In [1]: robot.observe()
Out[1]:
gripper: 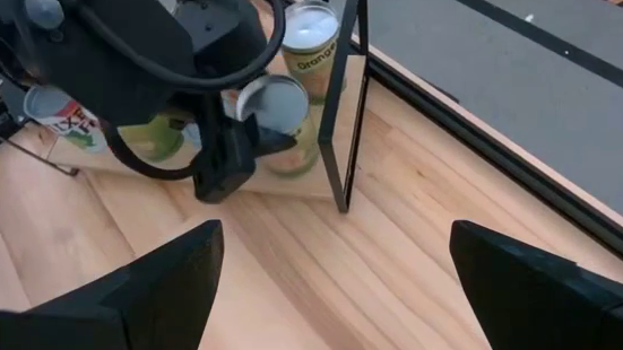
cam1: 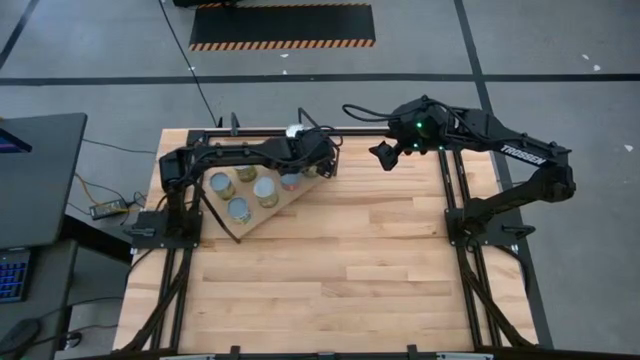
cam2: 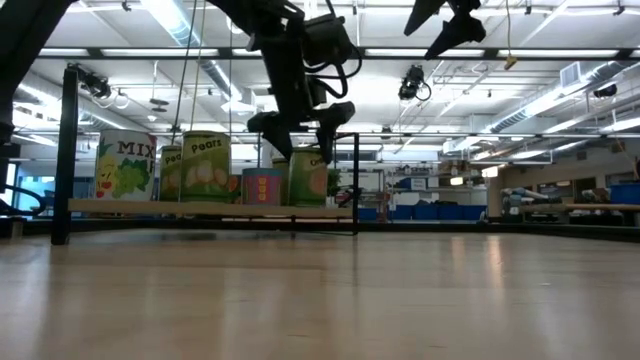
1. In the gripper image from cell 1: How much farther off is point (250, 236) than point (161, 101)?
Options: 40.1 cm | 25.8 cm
25.8 cm
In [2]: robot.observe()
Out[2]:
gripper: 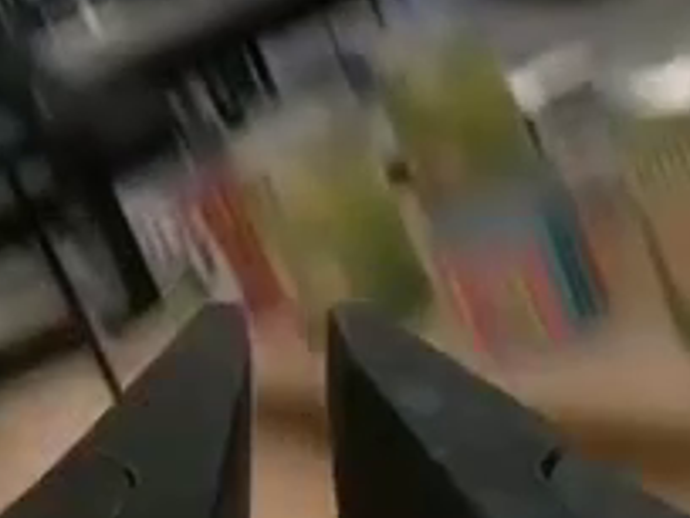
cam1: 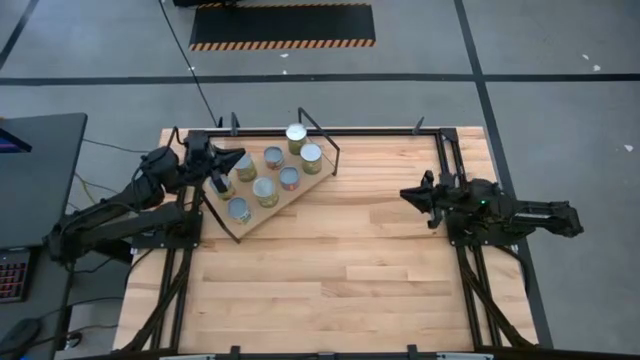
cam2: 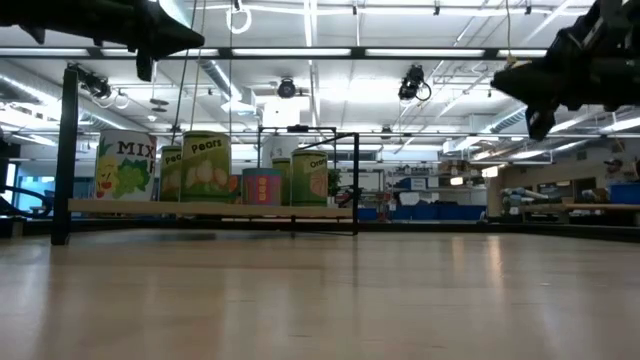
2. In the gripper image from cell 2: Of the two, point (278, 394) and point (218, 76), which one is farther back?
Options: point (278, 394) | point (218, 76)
point (218, 76)
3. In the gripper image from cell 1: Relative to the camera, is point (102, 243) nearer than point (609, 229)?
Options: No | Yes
No
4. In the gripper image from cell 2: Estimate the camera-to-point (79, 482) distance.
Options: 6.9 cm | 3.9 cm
6.9 cm
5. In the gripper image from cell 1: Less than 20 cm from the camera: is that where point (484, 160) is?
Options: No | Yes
No
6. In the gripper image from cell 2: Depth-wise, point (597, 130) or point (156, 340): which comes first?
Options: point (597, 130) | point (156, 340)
point (597, 130)
